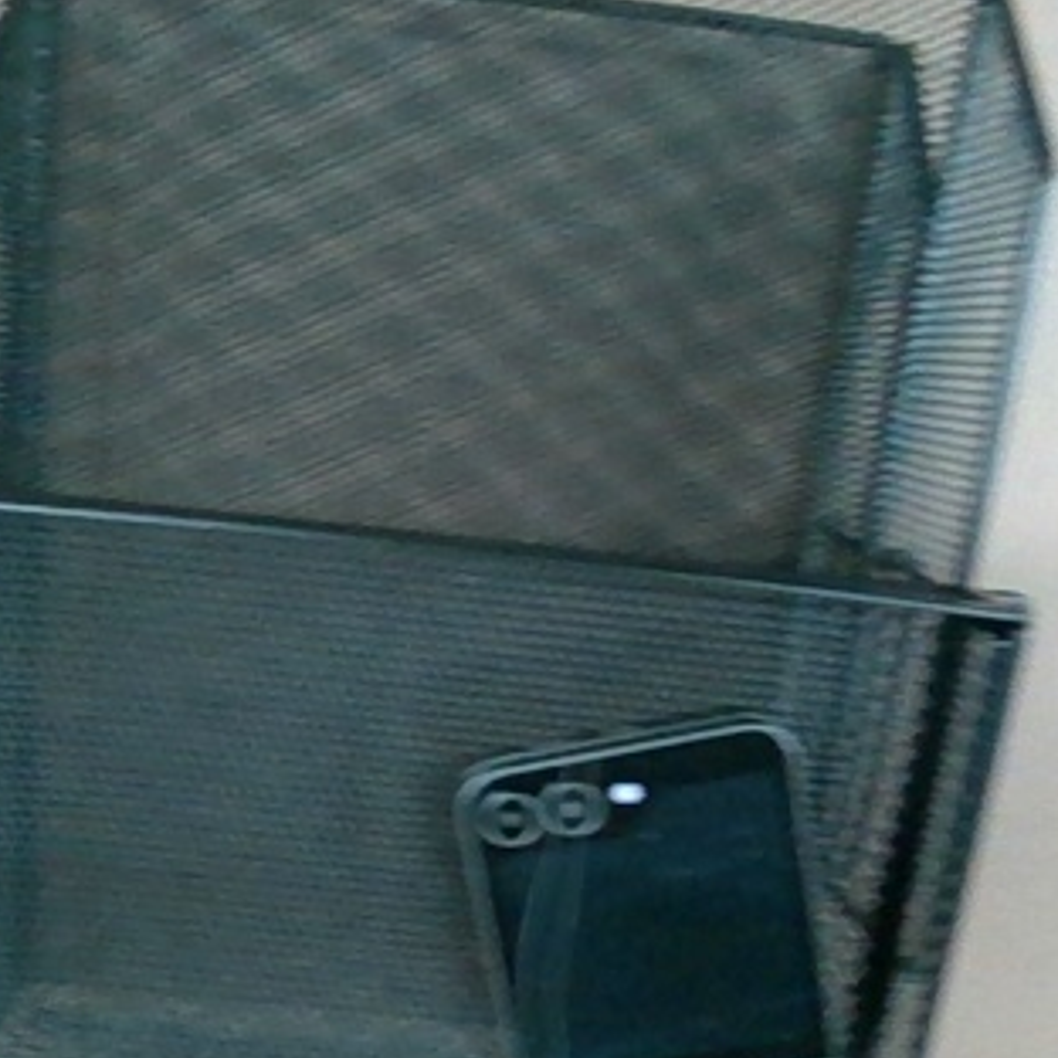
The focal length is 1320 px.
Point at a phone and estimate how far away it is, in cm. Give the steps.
Location: (635, 866)
Endpoints: (484, 942), (804, 885)
Span in pixels = √((804 - 484)² + (942 - 885)²) = 325 px
Actual span ≈ 7.0 cm
Depth = focal length · actual span / span in pixels = 1320 · 7.0 / 325 = 28.4 cm
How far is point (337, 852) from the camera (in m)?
0.416
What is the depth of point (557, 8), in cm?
36.3
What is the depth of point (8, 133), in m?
0.364
